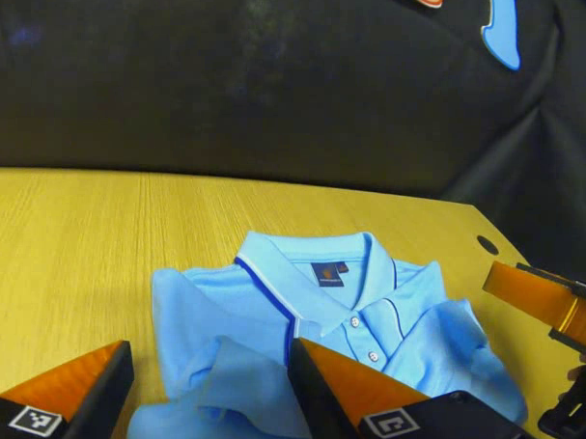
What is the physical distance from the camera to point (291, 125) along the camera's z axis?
0.325 m

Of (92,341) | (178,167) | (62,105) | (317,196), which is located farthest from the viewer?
(317,196)

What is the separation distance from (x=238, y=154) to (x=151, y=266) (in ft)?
0.581

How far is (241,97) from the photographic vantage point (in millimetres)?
278

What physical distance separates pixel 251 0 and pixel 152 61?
0.111m

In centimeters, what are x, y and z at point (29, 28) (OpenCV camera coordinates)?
(-19.9, -18.8, 13.4)

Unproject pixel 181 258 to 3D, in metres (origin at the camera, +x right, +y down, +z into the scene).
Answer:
(-0.086, 0.034, 0.225)

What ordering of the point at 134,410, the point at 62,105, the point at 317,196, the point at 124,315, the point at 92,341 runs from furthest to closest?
the point at 317,196 > the point at 62,105 > the point at 124,315 > the point at 92,341 > the point at 134,410

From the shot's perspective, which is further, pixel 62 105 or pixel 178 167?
pixel 178 167

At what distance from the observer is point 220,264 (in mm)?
235

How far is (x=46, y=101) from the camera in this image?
19.2 cm

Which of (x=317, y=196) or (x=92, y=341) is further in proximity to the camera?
(x=317, y=196)

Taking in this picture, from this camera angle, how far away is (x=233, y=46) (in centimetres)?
23.6

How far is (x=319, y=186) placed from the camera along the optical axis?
404 millimetres

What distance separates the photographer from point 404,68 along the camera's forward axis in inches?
12.57

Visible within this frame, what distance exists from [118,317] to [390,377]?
0.160m

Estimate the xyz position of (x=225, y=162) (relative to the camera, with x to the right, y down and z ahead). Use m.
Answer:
(-0.072, -0.071, 0.327)

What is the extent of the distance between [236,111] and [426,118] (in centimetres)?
26.9

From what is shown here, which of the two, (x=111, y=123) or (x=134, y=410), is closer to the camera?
(x=134, y=410)

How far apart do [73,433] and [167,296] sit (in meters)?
0.118

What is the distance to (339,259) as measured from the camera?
0.279m

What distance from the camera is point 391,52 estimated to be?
0.977 feet

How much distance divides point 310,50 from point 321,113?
0.083 meters
